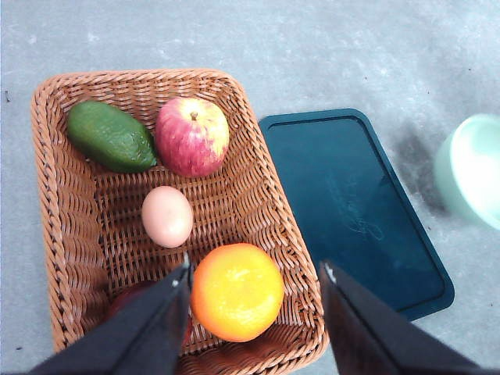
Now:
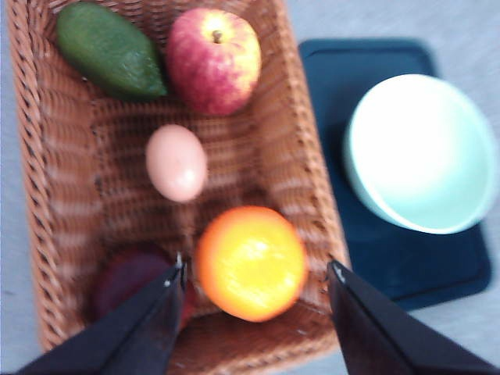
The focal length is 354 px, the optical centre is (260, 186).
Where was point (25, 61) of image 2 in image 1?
[45, 146]
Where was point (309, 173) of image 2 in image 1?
[279, 211]
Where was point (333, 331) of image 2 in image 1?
[316, 340]
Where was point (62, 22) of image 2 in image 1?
[72, 116]
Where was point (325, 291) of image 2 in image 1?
[305, 308]
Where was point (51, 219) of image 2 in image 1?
[67, 266]
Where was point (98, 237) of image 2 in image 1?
[103, 288]
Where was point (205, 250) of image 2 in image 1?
[198, 281]
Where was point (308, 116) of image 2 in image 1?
[272, 169]
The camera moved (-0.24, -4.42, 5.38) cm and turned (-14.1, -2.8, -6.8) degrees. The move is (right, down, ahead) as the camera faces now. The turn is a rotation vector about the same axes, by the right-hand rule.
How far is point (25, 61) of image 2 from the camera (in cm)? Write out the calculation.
Same point in image 1: (45, 146)
Lens distortion: small
Corrected for the turn = (45, 146) rotated by (14.1, 2.8, 6.8) degrees = (66, 30)
Parallax in x = 66 - 25 = 41 px
Pixels from centre = 66 - 260 = -194 px
Depth = (focal length * move right - pixels from centre * move ahead) / parallax = (354 * (-0.24) - (-194) * 5.38) / 41 = (-84.96 - (-1043.72)) / 41 = 958.76 / 41 = 23.4 cm
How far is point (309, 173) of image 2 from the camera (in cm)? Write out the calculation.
Same point in image 1: (279, 211)
Lens distortion: small
Corrected for the turn = (279, 211) rotated by (14.1, 2.8, 6.8) degrees = (299, 126)
Parallax in y = 126 - 173 = -47 px
Pixels from centre = 126 - 186 = -60 px
Depth = (focal length * move down - pixels from centre * move ahead) / parallax = (354 * (-4.42) - (-60) * 5.38) / (-47) = (-1564.68 - (-322.8)) / (-47) = -1241.88 / (-47) = 26.4 cm
